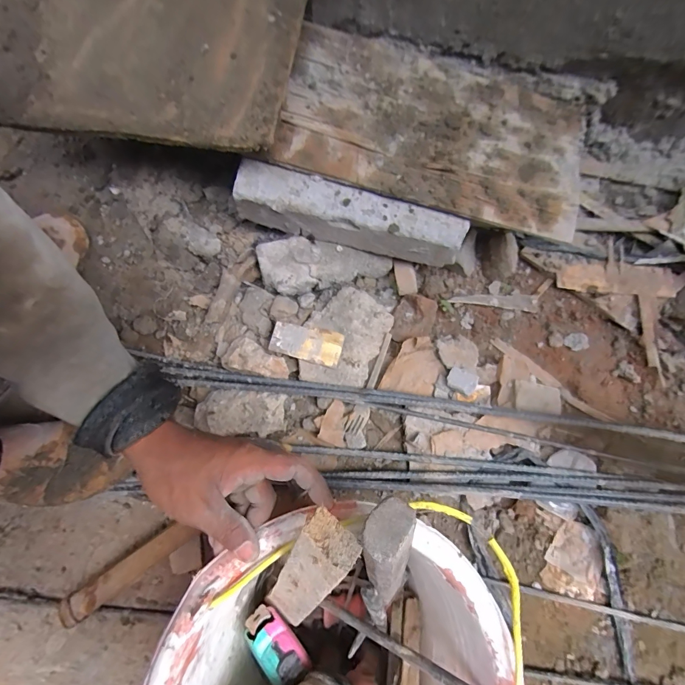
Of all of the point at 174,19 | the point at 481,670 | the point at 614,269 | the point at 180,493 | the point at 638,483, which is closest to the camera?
the point at 180,493

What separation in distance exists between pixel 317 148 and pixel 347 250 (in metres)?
0.139

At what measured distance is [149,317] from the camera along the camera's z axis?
523 mm

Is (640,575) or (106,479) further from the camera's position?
(640,575)

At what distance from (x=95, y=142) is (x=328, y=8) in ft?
1.255

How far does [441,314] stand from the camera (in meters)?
0.561

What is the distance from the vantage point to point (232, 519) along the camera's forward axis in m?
0.275

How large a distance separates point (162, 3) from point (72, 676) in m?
0.813

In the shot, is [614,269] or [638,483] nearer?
[638,483]

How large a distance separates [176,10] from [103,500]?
62.0 centimetres

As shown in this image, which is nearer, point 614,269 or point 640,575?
point 640,575

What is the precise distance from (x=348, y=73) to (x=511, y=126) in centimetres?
23.1

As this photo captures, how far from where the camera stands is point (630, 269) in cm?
56.6

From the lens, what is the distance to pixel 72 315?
0.262 metres

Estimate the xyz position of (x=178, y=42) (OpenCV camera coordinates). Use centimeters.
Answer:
(-19.2, -35.2, 41.3)

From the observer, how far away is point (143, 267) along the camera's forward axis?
51.8cm

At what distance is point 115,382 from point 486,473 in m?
0.450

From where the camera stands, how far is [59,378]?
0.817ft

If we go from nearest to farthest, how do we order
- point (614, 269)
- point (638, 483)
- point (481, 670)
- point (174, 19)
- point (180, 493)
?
point (180, 493), point (481, 670), point (174, 19), point (638, 483), point (614, 269)

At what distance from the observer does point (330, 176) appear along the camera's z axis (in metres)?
0.446

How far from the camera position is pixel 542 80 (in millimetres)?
500

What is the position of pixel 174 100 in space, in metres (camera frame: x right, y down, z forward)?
(-0.193, -0.279, 0.405)

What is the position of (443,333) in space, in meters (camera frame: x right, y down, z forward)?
(0.160, -0.015, 0.560)
